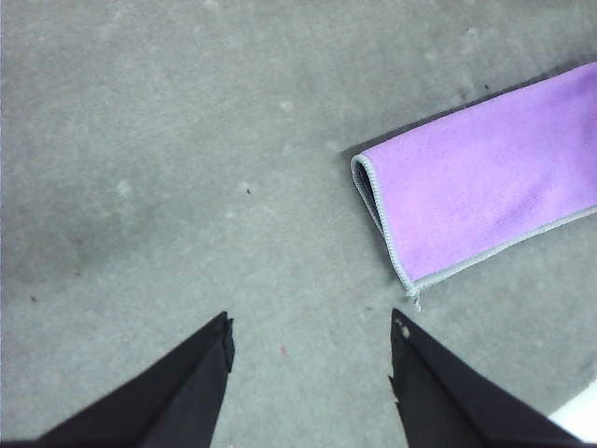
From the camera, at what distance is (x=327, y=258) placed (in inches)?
12.29

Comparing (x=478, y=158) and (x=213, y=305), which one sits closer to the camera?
(x=213, y=305)

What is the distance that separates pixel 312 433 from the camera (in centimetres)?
29.7

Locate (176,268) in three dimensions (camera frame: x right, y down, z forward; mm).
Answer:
(-90, 30, 286)

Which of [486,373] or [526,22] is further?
[526,22]

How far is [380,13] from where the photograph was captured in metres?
0.344

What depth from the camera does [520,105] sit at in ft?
1.147

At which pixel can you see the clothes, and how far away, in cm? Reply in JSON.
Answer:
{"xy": [485, 191], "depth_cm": 33.8}

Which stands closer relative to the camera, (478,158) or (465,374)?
(465,374)

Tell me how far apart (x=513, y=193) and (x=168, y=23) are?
0.293 m

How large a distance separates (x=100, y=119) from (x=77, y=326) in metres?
0.135

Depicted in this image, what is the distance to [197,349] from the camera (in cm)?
10.0

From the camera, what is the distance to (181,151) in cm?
29.5

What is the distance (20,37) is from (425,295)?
335mm

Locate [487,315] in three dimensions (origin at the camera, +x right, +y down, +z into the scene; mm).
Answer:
(141, 73, 340)

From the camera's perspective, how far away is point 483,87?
361 mm

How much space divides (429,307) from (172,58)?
264 millimetres

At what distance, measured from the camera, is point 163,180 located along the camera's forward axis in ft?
0.952
